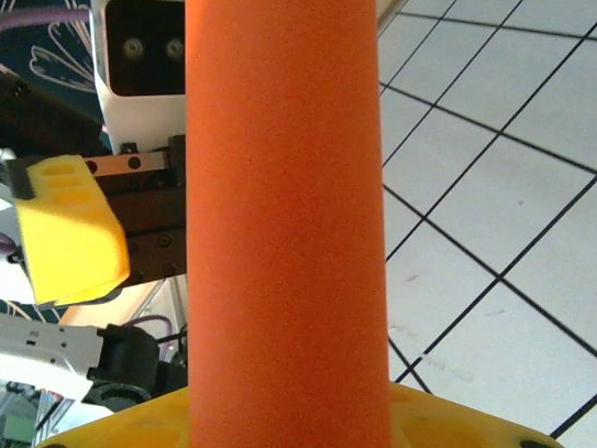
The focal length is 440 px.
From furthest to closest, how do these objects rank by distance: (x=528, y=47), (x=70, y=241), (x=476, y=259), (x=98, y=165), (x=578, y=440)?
(x=528, y=47) > (x=476, y=259) > (x=578, y=440) > (x=98, y=165) > (x=70, y=241)

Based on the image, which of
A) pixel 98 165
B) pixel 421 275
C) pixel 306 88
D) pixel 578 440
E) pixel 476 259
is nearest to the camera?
pixel 306 88

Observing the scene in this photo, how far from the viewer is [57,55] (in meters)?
0.579

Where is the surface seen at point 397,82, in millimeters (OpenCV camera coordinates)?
(123, -177, 552)

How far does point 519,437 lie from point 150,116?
0.187 meters

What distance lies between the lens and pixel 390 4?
65.4cm

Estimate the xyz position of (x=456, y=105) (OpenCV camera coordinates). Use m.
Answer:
(0.163, -0.122, 0.458)

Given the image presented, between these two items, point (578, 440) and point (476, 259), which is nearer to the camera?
point (578, 440)

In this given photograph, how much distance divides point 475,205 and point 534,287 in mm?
94

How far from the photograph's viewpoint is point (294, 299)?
5.1 cm

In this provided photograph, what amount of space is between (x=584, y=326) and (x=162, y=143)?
279 millimetres

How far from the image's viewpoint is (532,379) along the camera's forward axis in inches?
11.30

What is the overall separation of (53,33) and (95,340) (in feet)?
1.348

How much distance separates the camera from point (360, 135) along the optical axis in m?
0.056

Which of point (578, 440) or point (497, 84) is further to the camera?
point (497, 84)

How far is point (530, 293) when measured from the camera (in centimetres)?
31.5

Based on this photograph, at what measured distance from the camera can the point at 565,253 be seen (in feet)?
1.016

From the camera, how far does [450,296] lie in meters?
0.359

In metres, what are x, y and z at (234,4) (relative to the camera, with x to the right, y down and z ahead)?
(-0.008, -0.028, 0.055)

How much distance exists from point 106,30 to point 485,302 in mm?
306

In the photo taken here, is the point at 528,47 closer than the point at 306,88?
No

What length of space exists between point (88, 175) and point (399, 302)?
0.304 meters

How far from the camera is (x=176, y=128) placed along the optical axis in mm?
210
